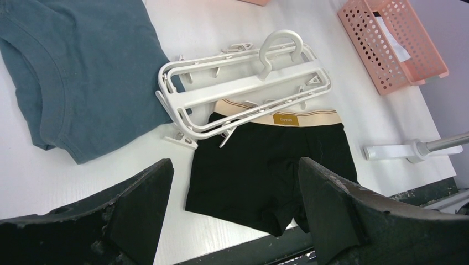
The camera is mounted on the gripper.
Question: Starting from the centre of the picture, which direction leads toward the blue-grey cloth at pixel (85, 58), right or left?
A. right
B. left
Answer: B.

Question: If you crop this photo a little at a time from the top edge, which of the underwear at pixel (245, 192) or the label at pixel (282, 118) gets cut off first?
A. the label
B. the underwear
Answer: A.

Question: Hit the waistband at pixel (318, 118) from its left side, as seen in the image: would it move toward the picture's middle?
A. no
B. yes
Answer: A.

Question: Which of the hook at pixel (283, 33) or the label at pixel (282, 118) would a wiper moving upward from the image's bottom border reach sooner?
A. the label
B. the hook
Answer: A.

